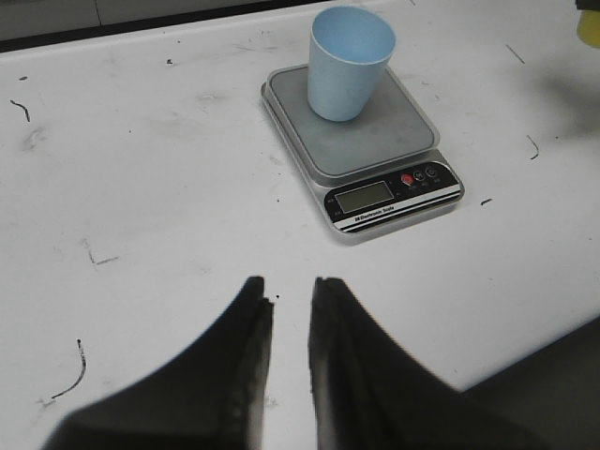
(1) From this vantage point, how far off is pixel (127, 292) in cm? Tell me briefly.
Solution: Somewhere near 36.9 cm.
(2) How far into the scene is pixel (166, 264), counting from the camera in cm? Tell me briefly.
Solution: 38.7 cm.
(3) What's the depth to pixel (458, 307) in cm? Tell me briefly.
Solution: Roughly 40.3 cm from the viewpoint.
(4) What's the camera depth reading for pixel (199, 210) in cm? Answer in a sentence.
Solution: Pixel (199, 210) sits about 42.1 cm away.
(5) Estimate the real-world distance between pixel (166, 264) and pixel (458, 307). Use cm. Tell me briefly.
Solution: About 25.4 cm, straight-line.
